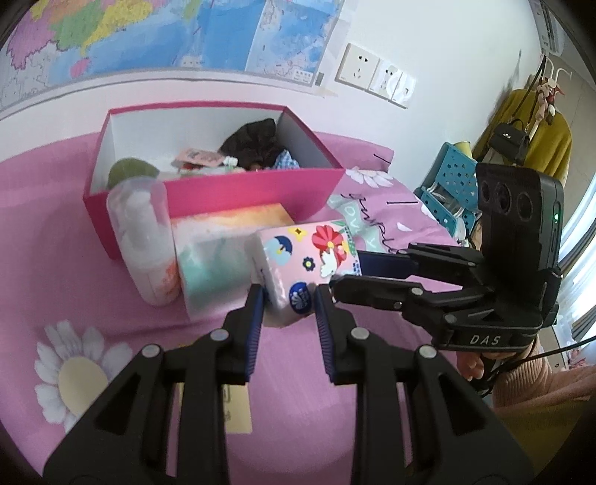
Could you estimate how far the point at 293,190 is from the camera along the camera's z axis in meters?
0.252

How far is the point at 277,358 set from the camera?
18.6 cm

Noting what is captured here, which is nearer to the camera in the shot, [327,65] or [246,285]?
[246,285]

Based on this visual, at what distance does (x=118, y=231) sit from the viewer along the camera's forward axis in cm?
12.2

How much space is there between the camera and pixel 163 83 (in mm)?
252

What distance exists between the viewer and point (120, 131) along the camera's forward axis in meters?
0.232

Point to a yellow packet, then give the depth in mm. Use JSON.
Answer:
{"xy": [237, 410], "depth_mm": 126}

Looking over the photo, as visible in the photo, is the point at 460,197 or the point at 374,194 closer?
the point at 374,194

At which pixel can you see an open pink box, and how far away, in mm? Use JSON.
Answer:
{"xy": [261, 187], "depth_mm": 223}

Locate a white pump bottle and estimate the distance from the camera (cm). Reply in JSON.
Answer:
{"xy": [143, 239], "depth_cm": 13.1}

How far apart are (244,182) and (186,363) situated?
0.556ft

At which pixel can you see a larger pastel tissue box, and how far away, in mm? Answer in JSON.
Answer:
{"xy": [224, 246], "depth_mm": 183}

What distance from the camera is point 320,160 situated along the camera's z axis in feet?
0.983

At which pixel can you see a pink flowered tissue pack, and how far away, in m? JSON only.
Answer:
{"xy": [298, 257], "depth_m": 0.122}

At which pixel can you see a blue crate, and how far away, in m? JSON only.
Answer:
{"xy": [451, 187], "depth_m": 0.697}

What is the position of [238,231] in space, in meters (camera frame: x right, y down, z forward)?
(-0.045, -0.003, 0.200)

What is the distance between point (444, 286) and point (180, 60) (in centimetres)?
55.4

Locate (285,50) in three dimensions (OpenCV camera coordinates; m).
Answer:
(-0.005, -0.304, 0.289)

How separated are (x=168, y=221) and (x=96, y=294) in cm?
12.7

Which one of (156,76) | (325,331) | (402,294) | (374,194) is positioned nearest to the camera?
(325,331)

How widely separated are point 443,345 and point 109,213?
206 millimetres

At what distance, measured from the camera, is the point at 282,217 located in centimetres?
23.6

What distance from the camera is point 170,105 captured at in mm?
249
